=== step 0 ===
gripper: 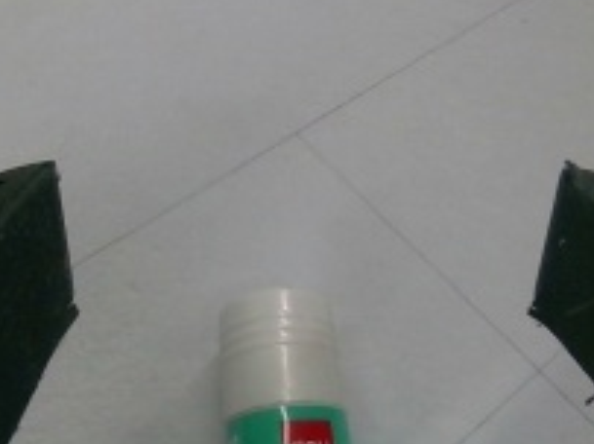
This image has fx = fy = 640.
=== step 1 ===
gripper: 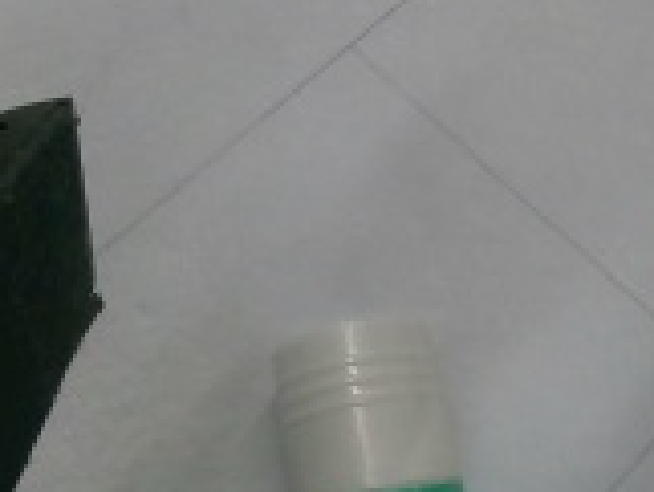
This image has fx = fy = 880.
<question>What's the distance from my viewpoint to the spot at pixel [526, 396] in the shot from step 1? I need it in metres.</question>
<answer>0.151 m</answer>
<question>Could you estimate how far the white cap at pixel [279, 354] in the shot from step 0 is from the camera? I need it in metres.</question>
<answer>0.124 m</answer>
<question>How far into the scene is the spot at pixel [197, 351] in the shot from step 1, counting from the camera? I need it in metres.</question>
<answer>0.153 m</answer>
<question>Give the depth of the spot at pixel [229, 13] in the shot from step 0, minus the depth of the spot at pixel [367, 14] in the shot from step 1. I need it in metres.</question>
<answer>0.035 m</answer>
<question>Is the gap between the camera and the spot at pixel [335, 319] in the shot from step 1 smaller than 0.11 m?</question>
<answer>no</answer>
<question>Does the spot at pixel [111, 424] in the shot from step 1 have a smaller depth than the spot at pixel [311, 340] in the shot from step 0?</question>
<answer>no</answer>
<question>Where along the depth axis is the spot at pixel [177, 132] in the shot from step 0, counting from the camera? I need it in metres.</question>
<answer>0.184 m</answer>
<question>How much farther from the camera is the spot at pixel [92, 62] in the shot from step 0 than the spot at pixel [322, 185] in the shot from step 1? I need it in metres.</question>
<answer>0.032 m</answer>
